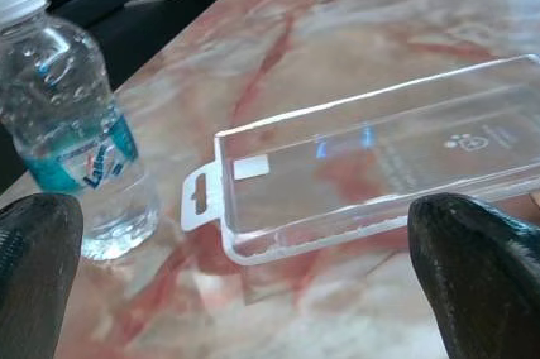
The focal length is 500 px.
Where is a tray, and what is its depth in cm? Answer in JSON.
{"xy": [301, 181], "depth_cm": 24.3}
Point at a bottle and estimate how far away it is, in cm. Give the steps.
Location: (43, 72)
Endpoints: (14, 140), (107, 81)
Size in pixels = sqrt((107 - 14)^2 + (140 - 81)^2) = 110 px
Actual size: about 4.7 cm
Distance = focal length * actual size / size in pixels = 500 * 4.7 / 110 = 21.4 cm
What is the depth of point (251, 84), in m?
0.368
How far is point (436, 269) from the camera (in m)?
0.090
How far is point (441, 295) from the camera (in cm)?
8.9
